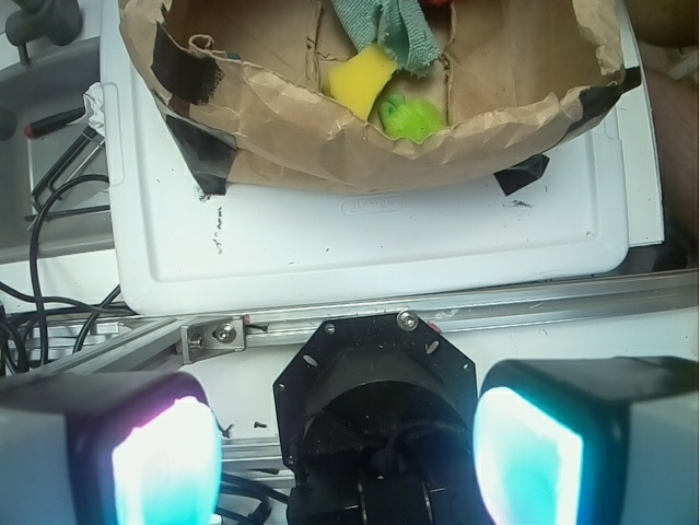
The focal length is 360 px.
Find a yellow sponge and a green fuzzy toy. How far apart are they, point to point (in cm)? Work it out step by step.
Yellow sponge: at (359, 79), depth ≈ 25.8 cm
Green fuzzy toy: at (413, 117), depth ≈ 26.4 cm
Offset across the image ≈ 4.8 cm
Depth offset = 26.4 - 25.8 = 0.6 cm
Distance = sqrt(offset across the image^2 + depth offset^2) = sqrt(4.8^2 + 0.6^2) = 4.8 cm
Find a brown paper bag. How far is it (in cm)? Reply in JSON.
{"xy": [329, 142], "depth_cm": 16.4}
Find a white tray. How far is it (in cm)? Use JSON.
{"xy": [361, 235], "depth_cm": 28.8}
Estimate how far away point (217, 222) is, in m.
0.29
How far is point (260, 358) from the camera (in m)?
0.30
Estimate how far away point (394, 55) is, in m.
0.25
